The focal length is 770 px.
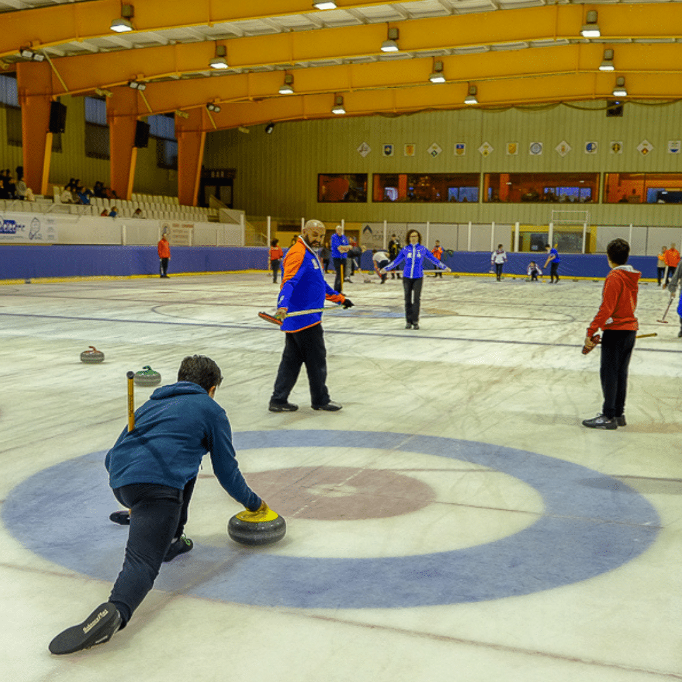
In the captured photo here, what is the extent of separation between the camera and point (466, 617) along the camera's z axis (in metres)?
3.23

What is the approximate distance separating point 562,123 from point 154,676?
43.9 m

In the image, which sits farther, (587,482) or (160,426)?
(587,482)

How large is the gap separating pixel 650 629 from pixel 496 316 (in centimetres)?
1465

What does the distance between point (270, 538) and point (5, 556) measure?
1307 millimetres

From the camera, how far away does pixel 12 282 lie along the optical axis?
82.3ft

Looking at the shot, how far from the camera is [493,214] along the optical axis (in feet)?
145

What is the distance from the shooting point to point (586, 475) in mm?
5359

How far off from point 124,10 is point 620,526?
2211 centimetres

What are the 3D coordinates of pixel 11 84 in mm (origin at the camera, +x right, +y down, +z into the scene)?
(-15225, -11816, 35469)

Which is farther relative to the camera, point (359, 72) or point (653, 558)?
point (359, 72)

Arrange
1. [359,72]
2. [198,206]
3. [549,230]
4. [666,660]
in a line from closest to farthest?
[666,660], [359,72], [549,230], [198,206]

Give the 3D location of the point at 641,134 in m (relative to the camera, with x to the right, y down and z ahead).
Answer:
(16.16, -11.13, 41.38)

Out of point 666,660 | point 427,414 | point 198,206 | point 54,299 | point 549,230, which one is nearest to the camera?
point 666,660

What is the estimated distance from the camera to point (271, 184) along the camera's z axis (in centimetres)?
4812

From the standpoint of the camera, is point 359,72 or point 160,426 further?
point 359,72

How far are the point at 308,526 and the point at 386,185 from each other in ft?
142

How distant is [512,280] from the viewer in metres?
36.6

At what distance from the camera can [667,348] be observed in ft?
39.9

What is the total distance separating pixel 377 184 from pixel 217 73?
14.3 m

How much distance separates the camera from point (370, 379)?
9.10 meters

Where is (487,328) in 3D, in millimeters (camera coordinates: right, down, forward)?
(2826, -237, 14797)

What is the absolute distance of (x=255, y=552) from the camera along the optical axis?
393 centimetres
